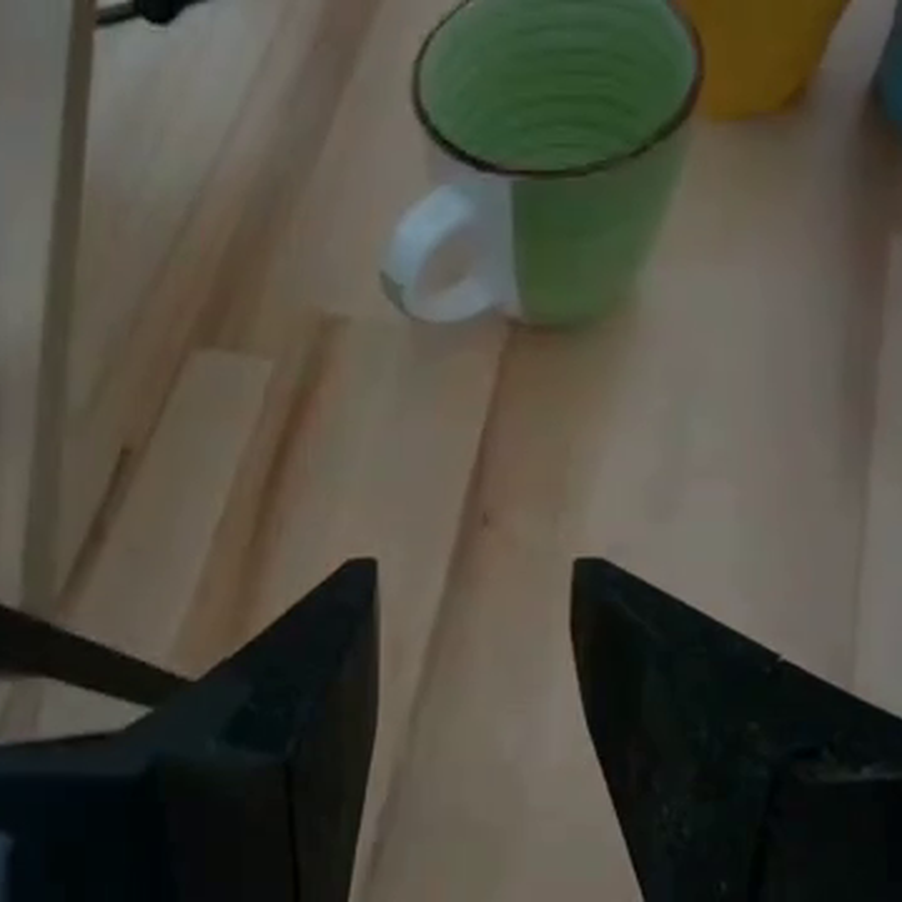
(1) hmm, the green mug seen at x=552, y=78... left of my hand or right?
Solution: right
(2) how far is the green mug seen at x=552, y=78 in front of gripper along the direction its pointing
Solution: 21.1 centimeters
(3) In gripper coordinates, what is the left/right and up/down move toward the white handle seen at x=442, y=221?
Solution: left by 0.1 centimeters, up by 3.9 centimeters
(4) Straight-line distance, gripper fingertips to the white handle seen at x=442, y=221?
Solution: 16.8 centimeters
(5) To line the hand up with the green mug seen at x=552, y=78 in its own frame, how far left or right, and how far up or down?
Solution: right by 3.8 centimeters, up by 8.4 centimeters
